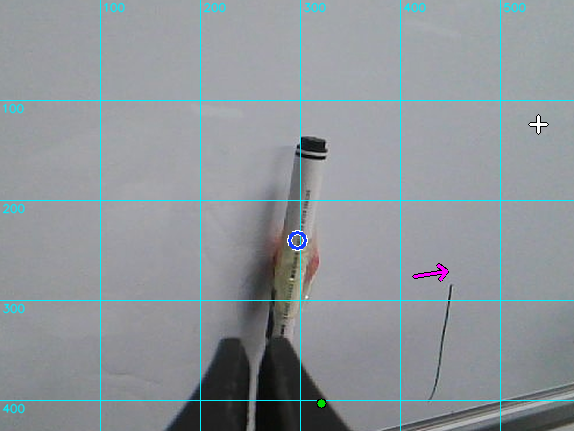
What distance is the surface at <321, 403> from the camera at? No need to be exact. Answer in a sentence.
In camera coordinates, the surface at <321, 403> has a depth of 0.09 m.
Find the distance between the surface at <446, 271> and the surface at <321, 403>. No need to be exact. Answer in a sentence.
Going straight from the surface at <446, 271> to the surface at <321, 403> covers 0.30 m.
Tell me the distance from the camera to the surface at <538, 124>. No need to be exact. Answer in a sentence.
From the lens, the surface at <538, 124> is about 0.37 m away.
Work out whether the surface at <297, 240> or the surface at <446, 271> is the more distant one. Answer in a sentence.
Ranking the surface at <297, 240> and the surface at <446, 271> by depth, the farther comes out as the surface at <446, 271>.
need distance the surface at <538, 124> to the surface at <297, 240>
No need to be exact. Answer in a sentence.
The segment joining the surface at <538, 124> and the surface at <297, 240> has a length of 0.19 m.
